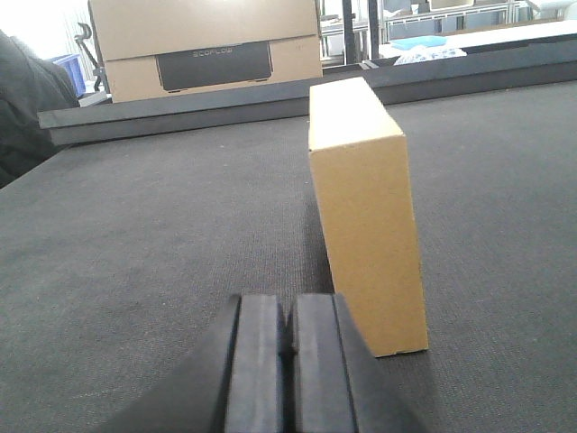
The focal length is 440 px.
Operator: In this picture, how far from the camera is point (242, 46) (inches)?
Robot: 37.1 in
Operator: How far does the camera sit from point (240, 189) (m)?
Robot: 0.613 m
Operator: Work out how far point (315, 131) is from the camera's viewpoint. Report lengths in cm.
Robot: 27.8 cm
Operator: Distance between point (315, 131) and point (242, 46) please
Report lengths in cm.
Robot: 72.5 cm
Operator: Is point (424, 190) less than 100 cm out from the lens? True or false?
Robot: true
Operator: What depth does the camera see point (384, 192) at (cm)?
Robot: 24.8 cm
